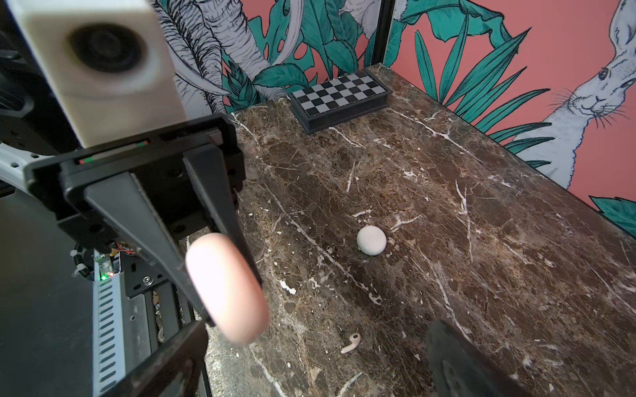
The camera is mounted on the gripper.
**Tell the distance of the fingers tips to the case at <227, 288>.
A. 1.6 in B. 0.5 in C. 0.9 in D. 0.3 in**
A

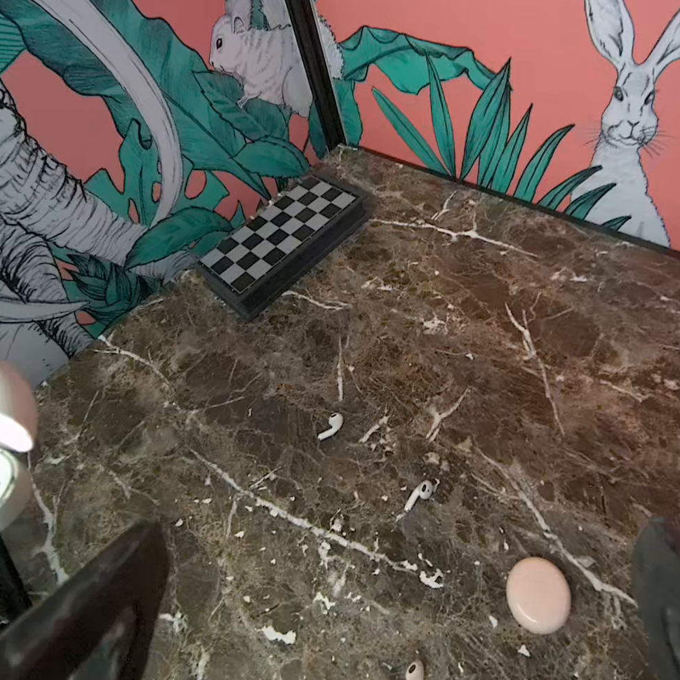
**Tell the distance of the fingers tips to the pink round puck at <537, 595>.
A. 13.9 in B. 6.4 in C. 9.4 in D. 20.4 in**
A

